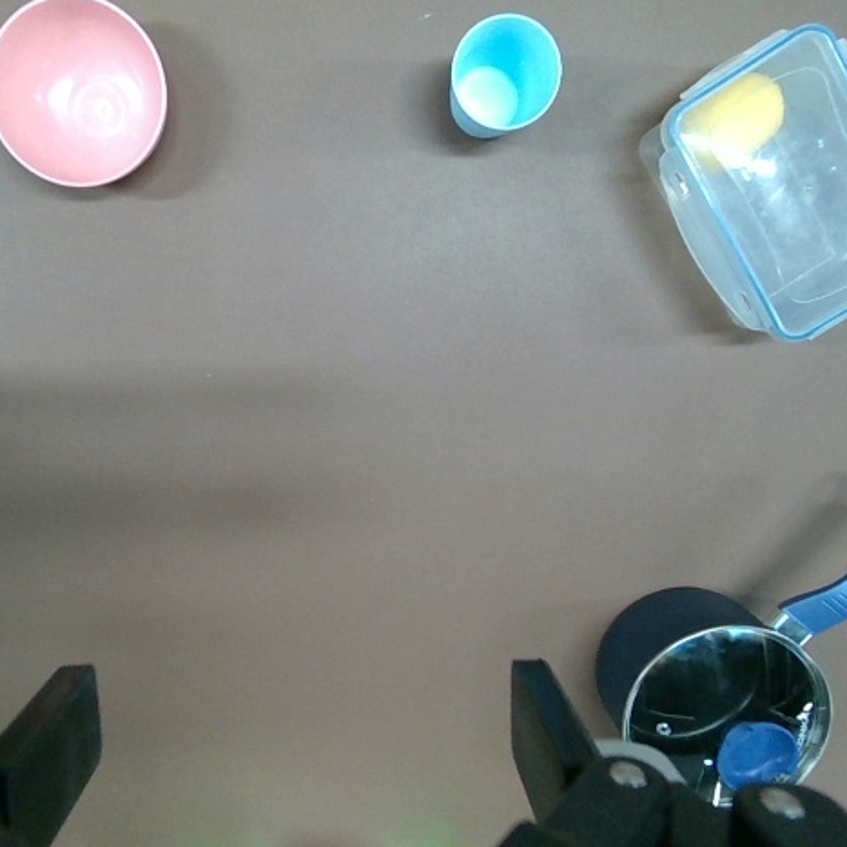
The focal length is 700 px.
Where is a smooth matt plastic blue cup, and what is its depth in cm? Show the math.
Pixel: (505, 66)
Opposite edges: (506, 13), (506, 133)
Apparent span = 133 - 13 = 120 px
Real span ≈ 8.7 cm
Depth = focal length × real span / apparent span = 700 × 8.7 / 120 = 50.7 cm
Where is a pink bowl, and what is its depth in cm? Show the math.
Pixel: (73, 77)
Opposite edges: (12, 153), (139, 26)
Apparent span = √((139 - 12)² + (153 - 26)²) = 180 px
Real span ≈ 13.6 cm
Depth = focal length × real span / apparent span = 700 × 13.6 / 180 = 52.9 cm
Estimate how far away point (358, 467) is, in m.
0.621
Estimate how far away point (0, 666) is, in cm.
66.2
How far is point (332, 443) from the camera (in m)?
0.618
